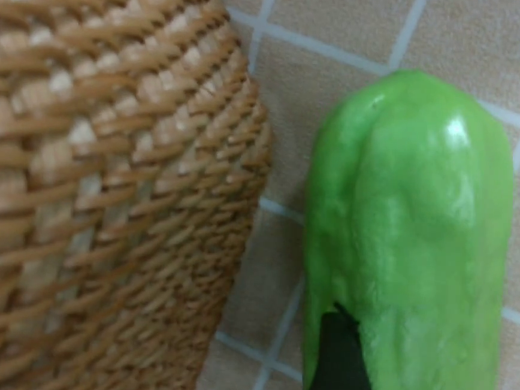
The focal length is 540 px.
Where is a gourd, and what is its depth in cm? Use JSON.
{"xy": [413, 237], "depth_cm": 10.4}
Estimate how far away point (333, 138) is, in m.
0.11
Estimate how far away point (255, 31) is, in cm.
15.9
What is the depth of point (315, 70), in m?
0.16
